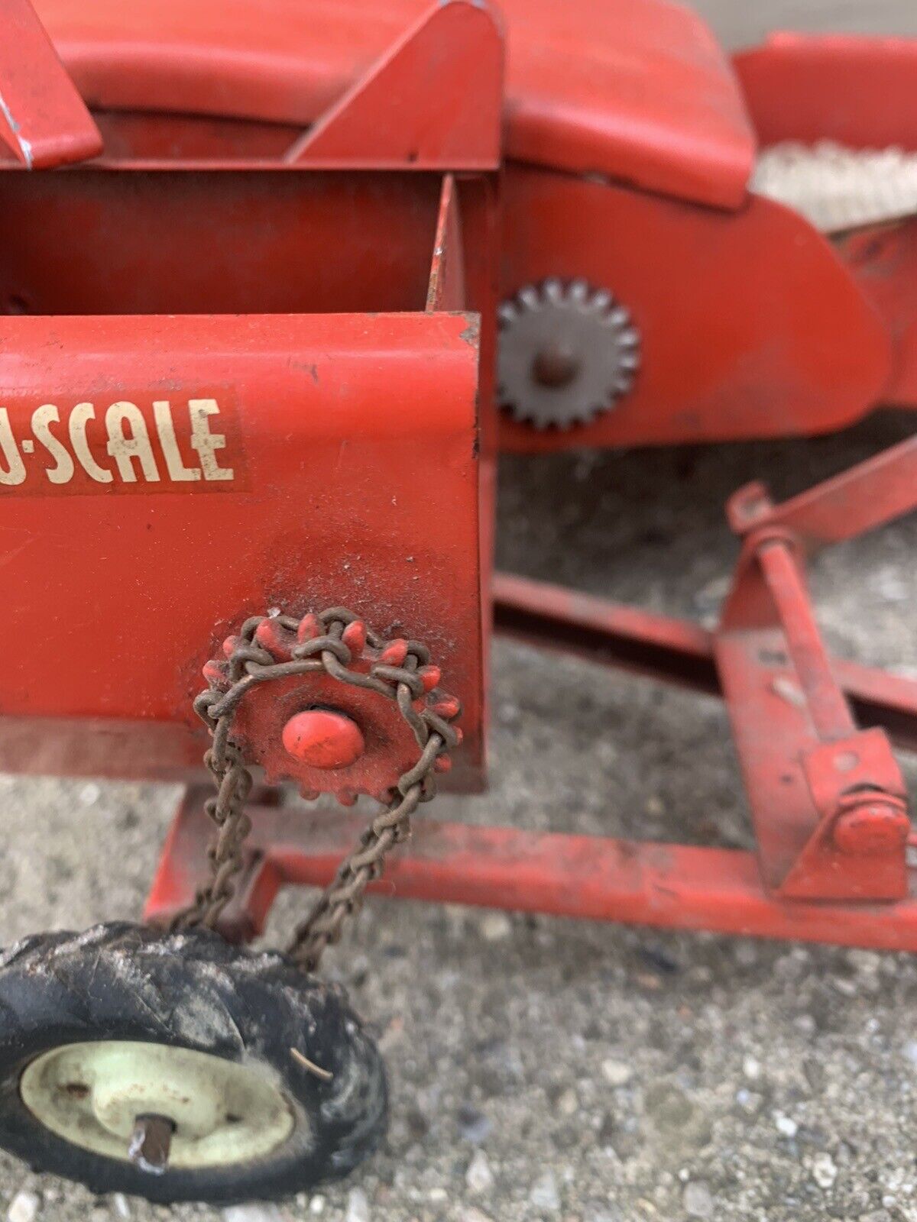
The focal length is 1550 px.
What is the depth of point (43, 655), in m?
0.171
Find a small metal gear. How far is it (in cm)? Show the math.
Location: (564, 353)
Edges: (525, 421), (603, 289)
Apparent size = √((603 − 525)² + (421 − 289)²) = 153 px
Physical size ≈ 2.3 cm
Distance from the camera = focal length × physical size / apparent size = 1550 × 2.3 / 153 = 23.3 cm
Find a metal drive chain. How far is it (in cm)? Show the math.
Location: (238, 776)
Edges: (287, 952), (354, 615)
Apparent size = √((354 − 287)² + (952 − 615)²) = 344 px
Physical size ≈ 3.7 cm
Distance from the camera = focal length × physical size / apparent size = 1550 × 3.7 / 344 = 16.7 cm
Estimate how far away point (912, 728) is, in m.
0.242
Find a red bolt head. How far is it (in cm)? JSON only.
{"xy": [323, 738], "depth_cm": 16.3}
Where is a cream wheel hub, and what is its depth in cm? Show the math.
Location: (157, 1089)
Edges: (20, 1081), (291, 1121)
Apparent size = √((291 − 20)² + (1121 − 1081)²) = 274 px
Physical size ≈ 3.4 cm
Distance from the camera = focal length × physical size / apparent size = 1550 × 3.4 / 274 = 19.2 cm
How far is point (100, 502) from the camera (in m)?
0.157
